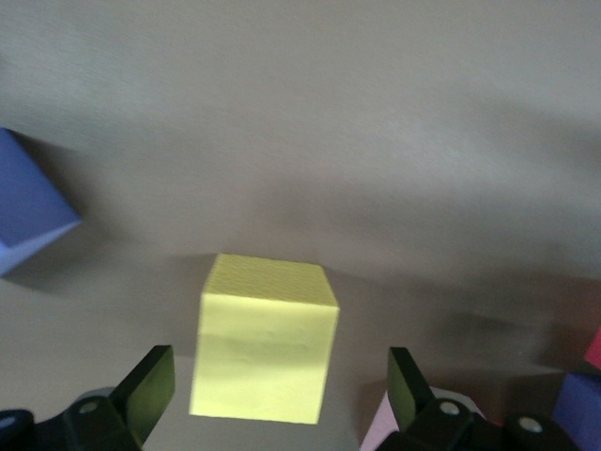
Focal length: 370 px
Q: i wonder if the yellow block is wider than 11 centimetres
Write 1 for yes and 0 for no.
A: 0
